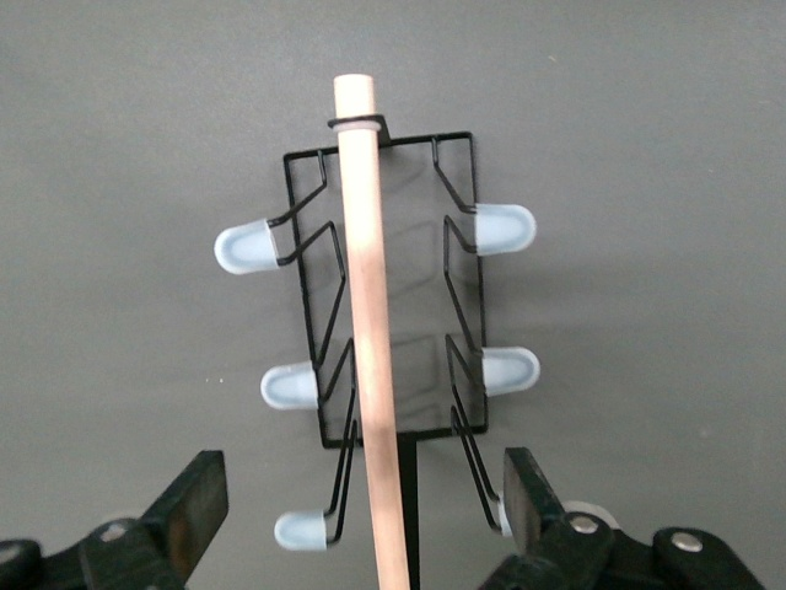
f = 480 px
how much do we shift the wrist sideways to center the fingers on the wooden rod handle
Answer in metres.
Left by 0.003 m
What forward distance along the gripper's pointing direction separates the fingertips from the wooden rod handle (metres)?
0.010 m
